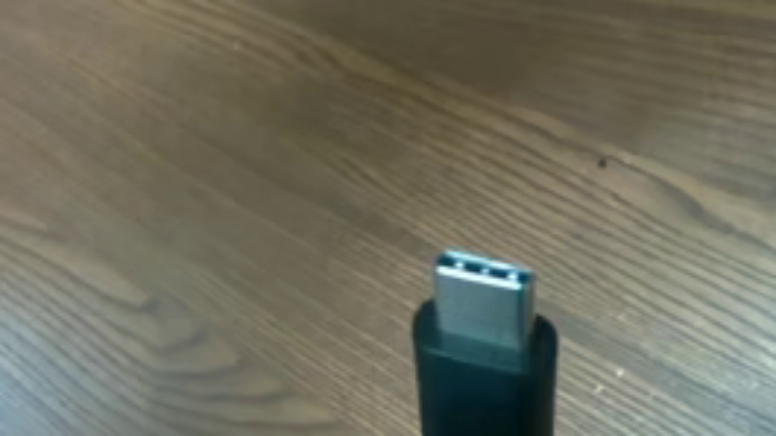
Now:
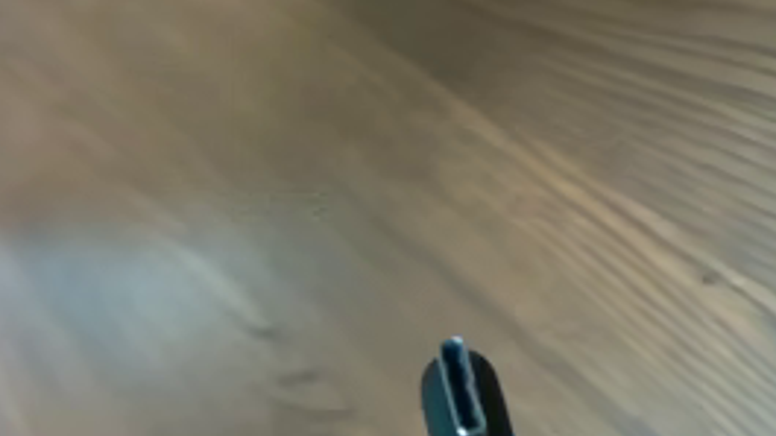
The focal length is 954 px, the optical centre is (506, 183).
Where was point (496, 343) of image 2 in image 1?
[396, 262]
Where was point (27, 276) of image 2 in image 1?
out of view
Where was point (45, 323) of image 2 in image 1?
out of view
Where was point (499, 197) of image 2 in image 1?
[395, 129]
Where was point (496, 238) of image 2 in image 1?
[394, 166]
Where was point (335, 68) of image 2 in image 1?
[216, 41]
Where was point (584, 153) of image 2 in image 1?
[476, 76]
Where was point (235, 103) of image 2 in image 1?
[104, 90]
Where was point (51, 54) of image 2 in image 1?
out of view
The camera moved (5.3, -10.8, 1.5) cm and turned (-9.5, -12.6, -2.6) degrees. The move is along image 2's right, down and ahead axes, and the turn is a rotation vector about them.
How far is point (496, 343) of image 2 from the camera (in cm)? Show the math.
Same point in image 1: (396, 262)
Lens distortion: small
Without the rotation = (396, 262) rotated by (9.5, 12.6, 2.6) degrees = (607, 103)
Disparity in y = 103 − 343 = -240 px
Pixels from centre = 103 − 183 = -80 px
Depth = (focal length × move down − pixels from centre × move ahead) / disparity = (954 × (-10.8) − (-80) × 1.5) / (-240) = (-10303.2 − (-120)) / (-240) = -10183.2 / (-240) = 42.4 cm
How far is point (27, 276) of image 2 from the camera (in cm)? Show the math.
Same point in image 1: out of view, so can't triangulate
Estimated depth ≈ 66.6 cm
